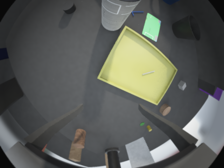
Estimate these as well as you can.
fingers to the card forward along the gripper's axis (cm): 6.7
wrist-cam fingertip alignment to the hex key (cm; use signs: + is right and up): (+7.2, +24.4)
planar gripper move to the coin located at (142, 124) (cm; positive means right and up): (+13.7, -15.6)
